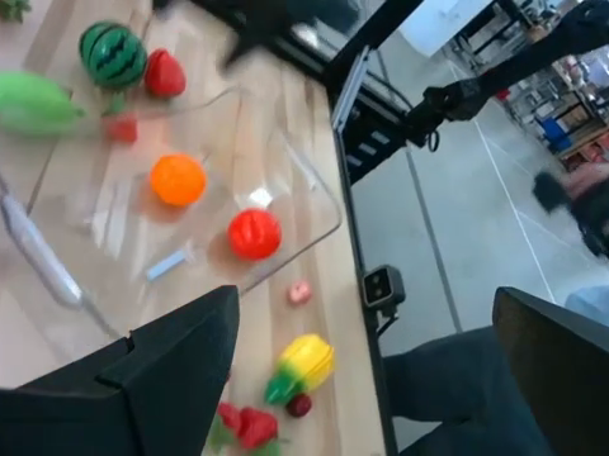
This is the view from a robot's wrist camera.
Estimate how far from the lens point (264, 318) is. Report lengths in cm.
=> 42
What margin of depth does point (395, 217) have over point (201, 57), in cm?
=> 186
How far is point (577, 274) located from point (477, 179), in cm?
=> 163
